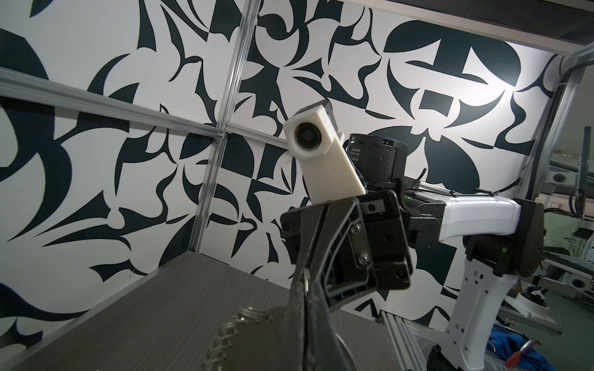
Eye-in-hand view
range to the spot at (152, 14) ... 0.420 metres.
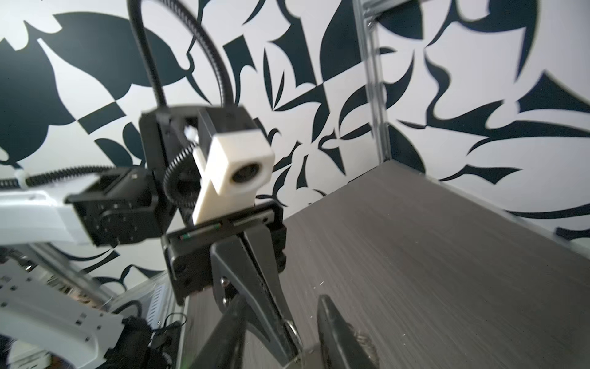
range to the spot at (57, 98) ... 0.446 metres.
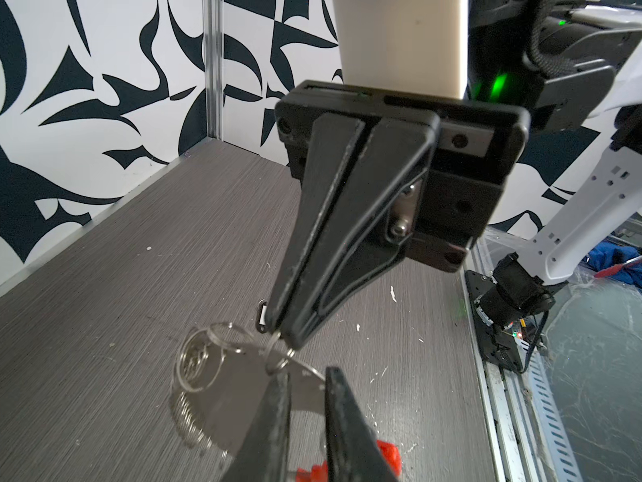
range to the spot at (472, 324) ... 0.543 metres.
